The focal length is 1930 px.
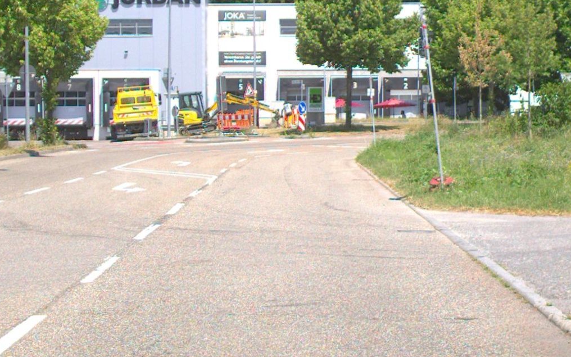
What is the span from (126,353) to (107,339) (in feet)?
2.32

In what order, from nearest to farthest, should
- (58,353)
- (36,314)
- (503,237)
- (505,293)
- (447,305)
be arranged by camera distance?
1. (58,353)
2. (36,314)
3. (447,305)
4. (505,293)
5. (503,237)

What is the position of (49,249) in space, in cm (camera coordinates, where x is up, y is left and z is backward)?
(-76, 254, -2075)

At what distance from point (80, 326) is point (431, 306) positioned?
3.23 meters

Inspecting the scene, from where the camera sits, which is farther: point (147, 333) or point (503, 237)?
point (503, 237)

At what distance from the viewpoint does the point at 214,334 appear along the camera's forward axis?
43.1ft

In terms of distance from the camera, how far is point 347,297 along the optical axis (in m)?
16.0

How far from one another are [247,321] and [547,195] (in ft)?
53.8

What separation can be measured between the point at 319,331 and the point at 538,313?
7.72 ft

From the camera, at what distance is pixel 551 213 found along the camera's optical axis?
27660 mm

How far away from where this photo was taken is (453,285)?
17338 millimetres

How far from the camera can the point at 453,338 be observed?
13.2 metres

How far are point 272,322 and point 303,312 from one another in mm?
974

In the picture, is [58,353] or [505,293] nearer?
[58,353]

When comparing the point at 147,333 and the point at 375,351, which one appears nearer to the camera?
the point at 375,351

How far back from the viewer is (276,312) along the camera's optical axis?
578 inches

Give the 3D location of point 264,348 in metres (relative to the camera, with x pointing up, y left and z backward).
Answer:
(-1.08, 0.13, -12.30)

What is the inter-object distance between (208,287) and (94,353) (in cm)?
474

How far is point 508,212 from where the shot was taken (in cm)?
2852

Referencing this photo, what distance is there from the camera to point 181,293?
16.1 metres

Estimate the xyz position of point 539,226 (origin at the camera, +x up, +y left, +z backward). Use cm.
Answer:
(-64, -339, -2573)

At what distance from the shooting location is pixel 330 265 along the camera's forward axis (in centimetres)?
1937

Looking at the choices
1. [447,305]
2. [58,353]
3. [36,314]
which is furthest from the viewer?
[447,305]
